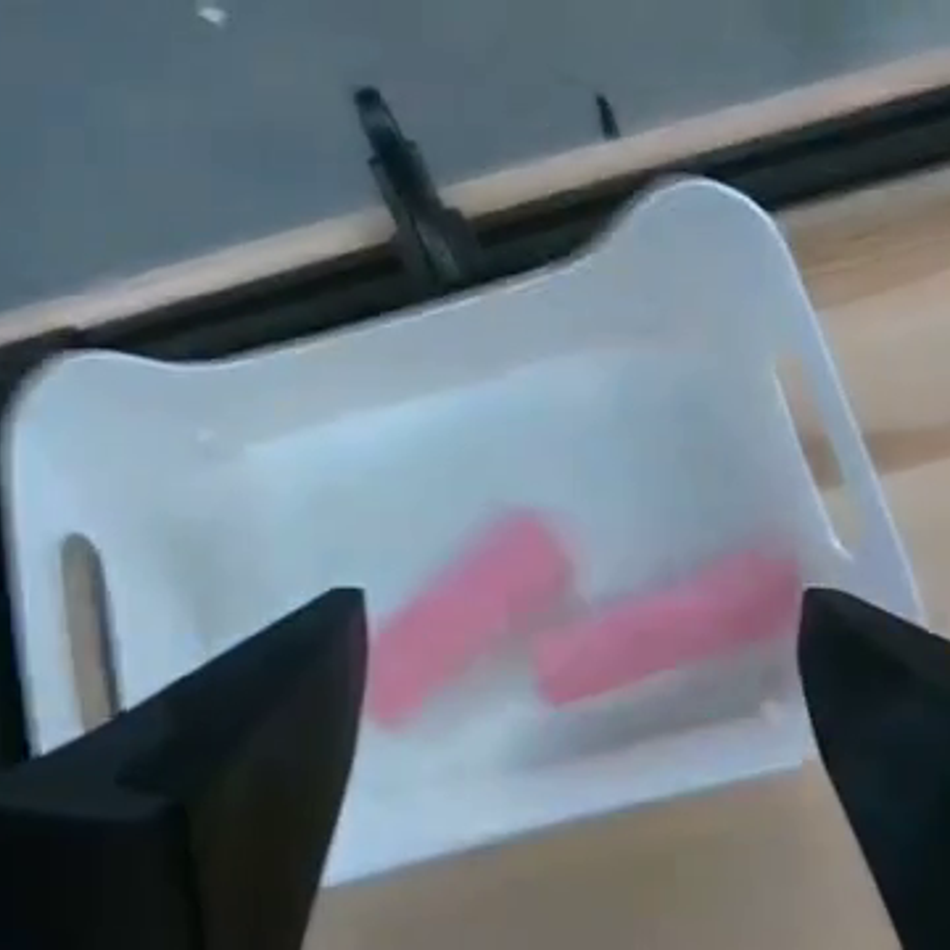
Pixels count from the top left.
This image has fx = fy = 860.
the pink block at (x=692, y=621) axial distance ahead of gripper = 13.4 cm
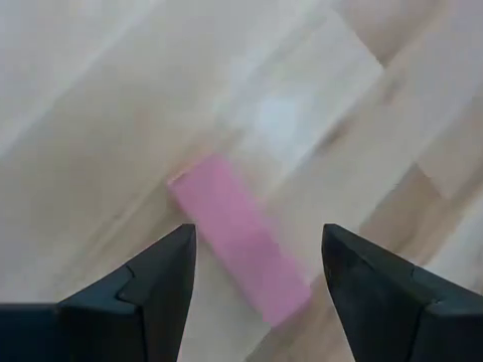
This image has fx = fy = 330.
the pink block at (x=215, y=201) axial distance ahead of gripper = 3.1 cm
